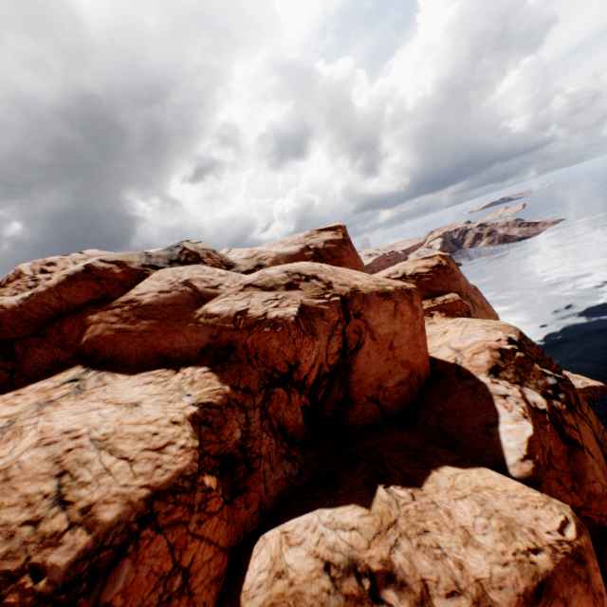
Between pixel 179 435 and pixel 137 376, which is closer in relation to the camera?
pixel 179 435

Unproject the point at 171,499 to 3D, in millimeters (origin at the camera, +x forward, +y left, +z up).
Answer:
(9688, 4223, -6251)

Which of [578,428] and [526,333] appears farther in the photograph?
[526,333]

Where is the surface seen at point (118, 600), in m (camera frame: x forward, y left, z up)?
(7.57, 4.63, -7.42)

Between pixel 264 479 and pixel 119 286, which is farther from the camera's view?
pixel 119 286

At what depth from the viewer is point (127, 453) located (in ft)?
33.0

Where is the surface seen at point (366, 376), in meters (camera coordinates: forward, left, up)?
(20.80, -4.32, -4.97)

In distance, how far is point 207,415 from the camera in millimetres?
13250

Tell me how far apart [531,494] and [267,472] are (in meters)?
11.9

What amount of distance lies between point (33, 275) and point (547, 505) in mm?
36122

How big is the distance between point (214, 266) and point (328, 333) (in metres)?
10.6

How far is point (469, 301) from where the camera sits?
40.3 m

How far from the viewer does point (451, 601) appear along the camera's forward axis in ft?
31.8

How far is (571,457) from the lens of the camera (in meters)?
17.7

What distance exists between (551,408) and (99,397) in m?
25.1

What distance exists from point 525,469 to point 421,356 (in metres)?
8.93

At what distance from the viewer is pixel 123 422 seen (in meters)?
11.1

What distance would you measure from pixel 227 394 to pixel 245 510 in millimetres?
4896

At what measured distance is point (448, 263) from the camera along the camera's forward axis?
44.5 meters

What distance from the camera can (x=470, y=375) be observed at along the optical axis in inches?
864

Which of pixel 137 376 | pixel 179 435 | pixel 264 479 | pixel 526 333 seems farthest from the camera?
pixel 526 333

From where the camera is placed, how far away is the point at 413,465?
1468 centimetres

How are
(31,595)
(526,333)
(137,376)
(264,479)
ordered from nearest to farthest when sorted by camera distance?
1. (31,595)
2. (264,479)
3. (137,376)
4. (526,333)
